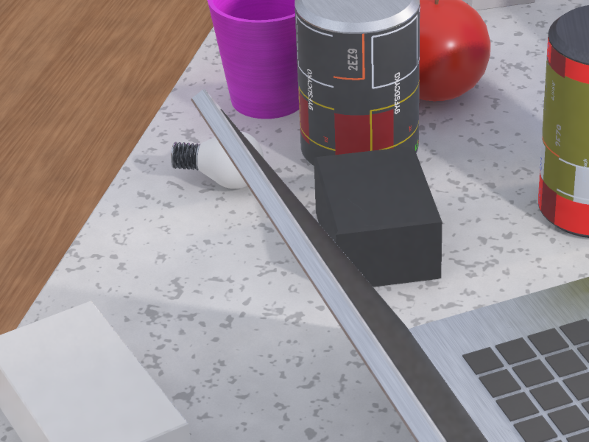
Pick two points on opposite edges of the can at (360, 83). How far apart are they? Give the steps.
Actual span ≈ 7.2 cm
Edge pixels: (298, 83), (418, 83)
Span in pixels = 418 - 298 = 120 px
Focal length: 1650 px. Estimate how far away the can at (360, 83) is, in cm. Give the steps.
Distance from the camera = focal length × actual span / span in pixels = 1650 × 7.2 / 120 = 99.0 cm
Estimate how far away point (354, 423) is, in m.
0.839
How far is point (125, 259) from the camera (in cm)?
95.8
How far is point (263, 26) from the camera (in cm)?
102.2
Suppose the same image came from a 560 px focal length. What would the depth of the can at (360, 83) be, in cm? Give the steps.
Distance from the camera = focal length × actual span / span in pixels = 560 × 7.2 / 120 = 33.6 cm
